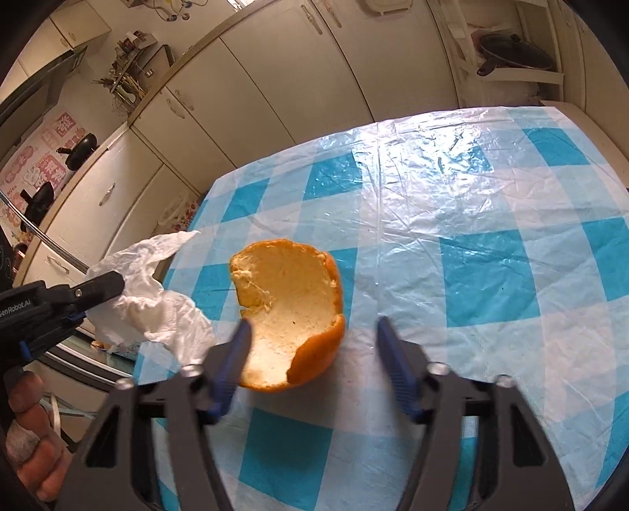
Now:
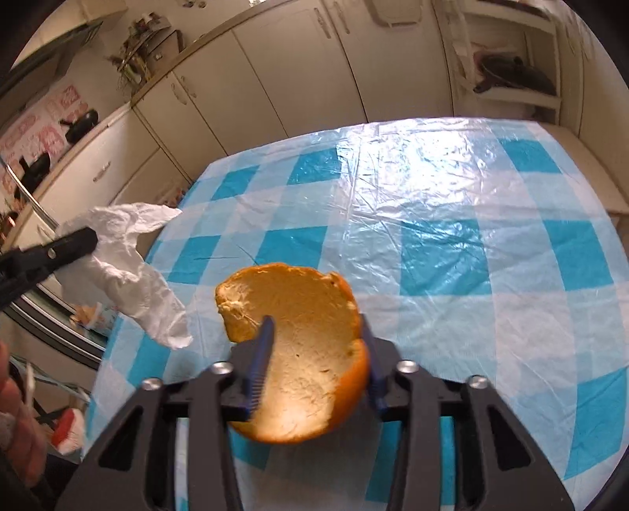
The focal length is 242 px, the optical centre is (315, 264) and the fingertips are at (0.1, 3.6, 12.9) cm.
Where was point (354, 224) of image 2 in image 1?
[387, 244]
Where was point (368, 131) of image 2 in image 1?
[384, 130]
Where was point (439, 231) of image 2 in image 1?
[481, 247]
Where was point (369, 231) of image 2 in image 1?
[406, 252]
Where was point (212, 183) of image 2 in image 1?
[221, 202]
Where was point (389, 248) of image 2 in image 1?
[430, 271]
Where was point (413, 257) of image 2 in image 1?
[457, 280]
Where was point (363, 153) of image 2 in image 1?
[384, 156]
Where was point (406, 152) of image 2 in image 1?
[430, 152]
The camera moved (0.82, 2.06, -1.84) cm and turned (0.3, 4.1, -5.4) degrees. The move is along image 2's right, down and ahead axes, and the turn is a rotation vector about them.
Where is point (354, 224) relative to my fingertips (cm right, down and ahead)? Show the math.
Same point in image 1: (387, 244)
Lens distortion: small
With the camera's turn undone = (387, 244) rotated by (-0.3, -4.1, 5.4) degrees = (370, 252)
Shift in y = 252 - 224 = 28 px
Pixels from centre = 252 - 264 = -12 px
Depth = (focal length * move down - pixels from centre * move ahead) / shift = (242 * 2.06 - (-12) * (-1.84)) / 28 = (498.52 - 22.08) / 28 = 476.44 / 28 = 17.0 cm
Right of the camera = (x - centre x) * depth / focal length = (354 - 315) * 17.0 / 242 = 2.7 cm
Down from the camera = (y - centre y) * depth / focal length = (224 - 264) * 17.0 / 242 = -2.8 cm
From the fingertips = (right, down, depth) - fingertips = (2.7, -2.8, 17.0) - (0.1, 3.6, 12.9) = (2.6, -6.4, 4.1) cm
Between the fingers? no
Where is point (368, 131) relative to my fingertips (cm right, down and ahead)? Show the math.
Same point in image 1: (384, 130)
Lens distortion: too large to triangulate
Depth by eye ≈ 23.9 cm
Right of the camera ≈ 6.1 cm
Down from the camera ≈ -15.1 cm
From the fingertips = (right, down, depth) - fingertips = (6.1, -15.1, 23.9) - (0.1, 3.6, 12.9) = (6.0, -18.7, 11.0) cm
Between the fingers? no
